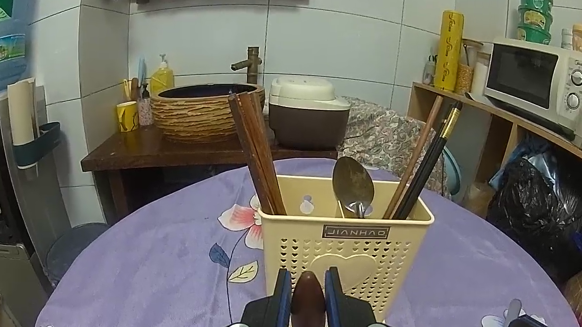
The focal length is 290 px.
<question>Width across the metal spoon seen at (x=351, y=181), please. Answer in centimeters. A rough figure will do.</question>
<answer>approx. 4 centimeters</answer>
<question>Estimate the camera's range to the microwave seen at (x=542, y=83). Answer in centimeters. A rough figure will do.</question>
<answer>approx. 62 centimeters</answer>
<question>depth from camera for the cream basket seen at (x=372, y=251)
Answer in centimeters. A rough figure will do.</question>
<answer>approx. 23 centimeters</answer>
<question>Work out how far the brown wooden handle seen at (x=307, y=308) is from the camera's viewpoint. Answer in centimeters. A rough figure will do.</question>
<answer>approx. 11 centimeters</answer>
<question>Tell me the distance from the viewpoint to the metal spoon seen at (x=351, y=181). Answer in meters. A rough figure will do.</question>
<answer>approx. 0.26 meters</answer>
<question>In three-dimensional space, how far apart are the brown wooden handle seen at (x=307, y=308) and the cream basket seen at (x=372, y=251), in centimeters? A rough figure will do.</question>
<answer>approx. 13 centimeters</answer>
